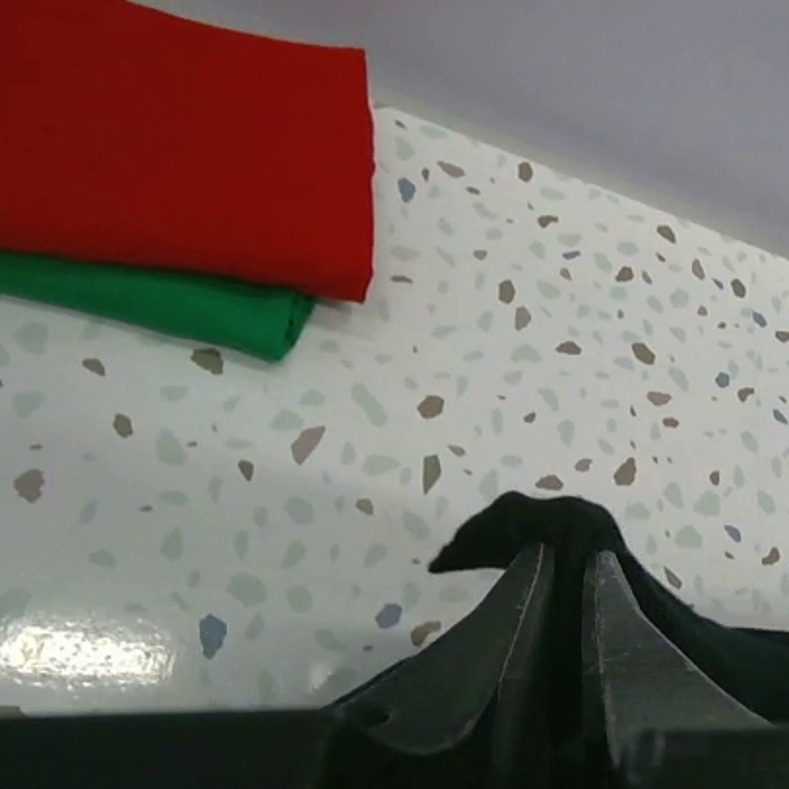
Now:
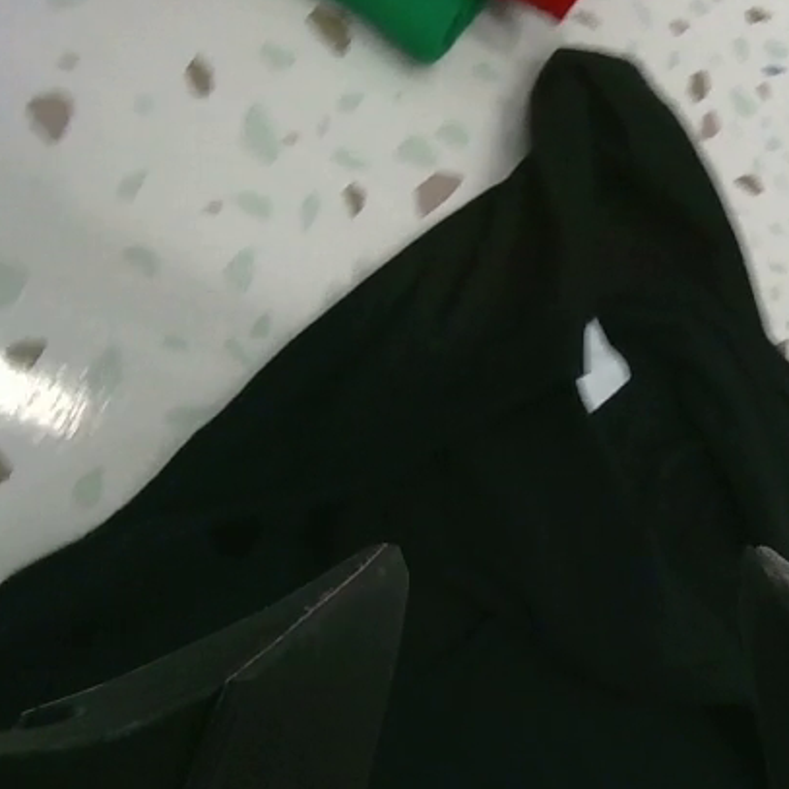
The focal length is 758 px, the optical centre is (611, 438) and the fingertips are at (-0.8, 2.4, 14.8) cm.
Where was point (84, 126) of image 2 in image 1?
[52, 486]
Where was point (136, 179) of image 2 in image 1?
[91, 507]
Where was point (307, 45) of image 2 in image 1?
[194, 377]
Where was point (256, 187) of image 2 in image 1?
[174, 486]
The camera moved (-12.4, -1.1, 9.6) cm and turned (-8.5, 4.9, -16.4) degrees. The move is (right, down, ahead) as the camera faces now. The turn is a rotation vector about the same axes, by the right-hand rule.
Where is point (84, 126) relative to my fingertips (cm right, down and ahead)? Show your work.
In image 1: (52, 486)
Lens distortion: small
Without the rotation = (52, 486) rotated by (8.5, -4.9, 16.4) degrees = (-39, 190)
Shift in x = -39 - 84 = -123 px
Pixels from centre = -39 - 611 = -650 px
Depth = (focal length * move right - pixels from centre * move ahead) / shift = (758 * (-12.4) - (-650) * 9.6) / (-123) = (-9399.2 - (-6240)) / (-123) = -3159.2 / (-123) = 25.7 cm
Right of the camera: about -18.1 cm
Down from the camera: about -10.7 cm
Offset = (right, down, depth) - fingertips = (-18.1, -10.7, 25.7) - (-0.8, 2.4, 14.8) = (-17.3, -13.1, 10.9) cm
If I closed now, would that point be between the fingertips? no
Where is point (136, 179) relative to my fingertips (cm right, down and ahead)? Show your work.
In image 1: (91, 507)
Lens distortion: small
Without the rotation = (91, 507) rotated by (8.5, -4.9, 16.4) degrees = (1, 225)
Shift in x = 1 - 136 = -135 px
Pixels from centre = 1 - 611 = -610 px
Depth = (focal length * move right - pixels from centre * move ahead) / shift = (758 * (-12.4) - (-610) * 9.6) / (-135) = (-9399.2 - (-5856)) / (-135) = -3543.2 / (-135) = 26.2 cm
Right of the camera: about -16.7 cm
Down from the camera: about -9.1 cm
Offset = (right, down, depth) - fingertips = (-16.7, -9.1, 26.2) - (-0.8, 2.4, 14.8) = (-15.9, -11.5, 11.4) cm
If I closed now, would that point be between the fingertips? no
